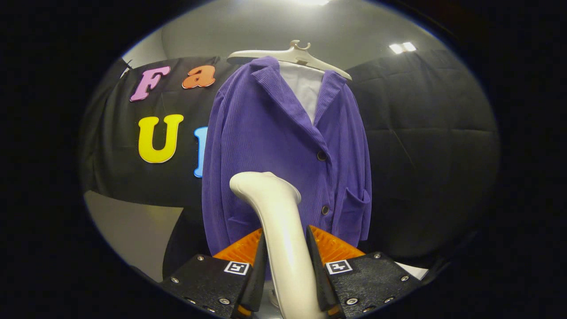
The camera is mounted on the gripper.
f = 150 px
the purple corduroy jacket seen at column 266, row 146 depth (from camera): 257 millimetres.
camera-nearest of the garment steamer seen at column 277, row 213 and the jacket pocket seen at column 352, row 210: The garment steamer.
line length the point at column 303, row 178 to the white shirt seen at column 305, row 89: 229 millimetres.
the garment steamer seen at column 277, row 213 → the purple corduroy jacket seen at column 266, row 146 length: 160 millimetres.
the white shirt seen at column 305, row 89 depth (from camera): 289 millimetres.
the jacket pocket seen at column 352, row 210 to the point at column 379, row 141 straight line: 555 millimetres.
sensor-to-point at column 327, row 178 distance: 281 millimetres.
the point at column 402, row 216 distance to camera: 502 millimetres.
